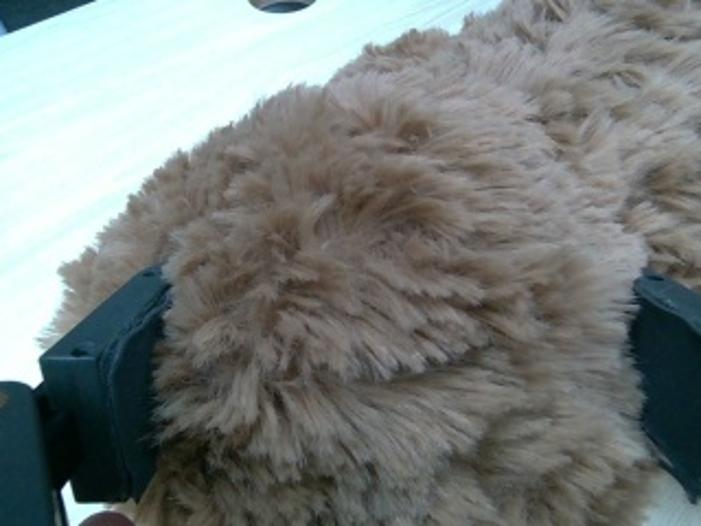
viewer distance to the spot at (299,64) (mm) ... 292
depth at the spot at (156,312) (mm) ... 72
the spot at (347,47) depth estimate (mm) ... 302
estimated depth of the spot at (119,58) (mm) ... 302
